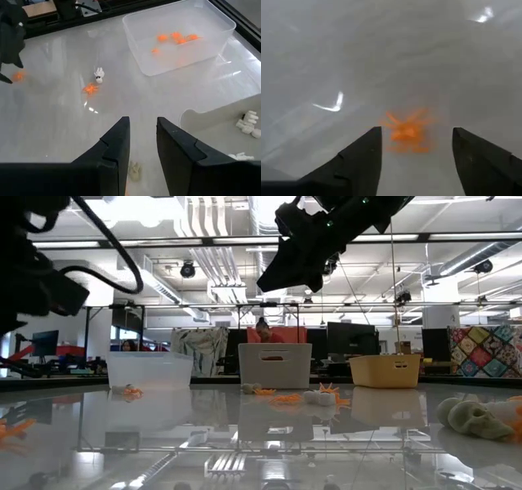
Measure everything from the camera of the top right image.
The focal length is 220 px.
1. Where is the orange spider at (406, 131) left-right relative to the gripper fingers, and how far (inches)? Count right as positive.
-0.2
